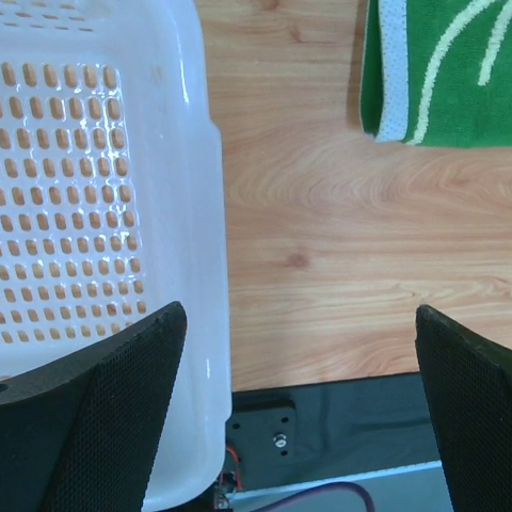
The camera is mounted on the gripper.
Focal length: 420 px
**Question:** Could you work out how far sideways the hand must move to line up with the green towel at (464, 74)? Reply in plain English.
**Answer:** Taken left-right from the claw, the green towel is located 9.6 centimetres to the right.

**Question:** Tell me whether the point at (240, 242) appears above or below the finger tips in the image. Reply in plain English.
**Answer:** The point at (240, 242) appears above the finger tips in the image.

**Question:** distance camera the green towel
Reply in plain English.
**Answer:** The green towel sits 24.5 centimetres from the camera.

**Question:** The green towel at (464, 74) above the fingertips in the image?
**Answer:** Yes.

